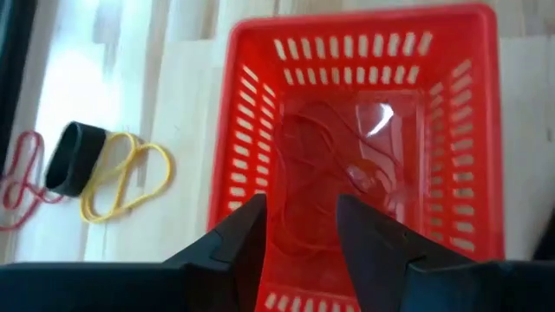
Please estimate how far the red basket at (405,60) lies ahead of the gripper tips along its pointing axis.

5.5 centimeters more.

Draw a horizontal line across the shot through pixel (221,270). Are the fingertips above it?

Yes.

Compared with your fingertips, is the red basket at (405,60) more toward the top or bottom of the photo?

The red basket at (405,60) is nearer the top of the photo than the fingertips.

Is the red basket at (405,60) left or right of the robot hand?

right

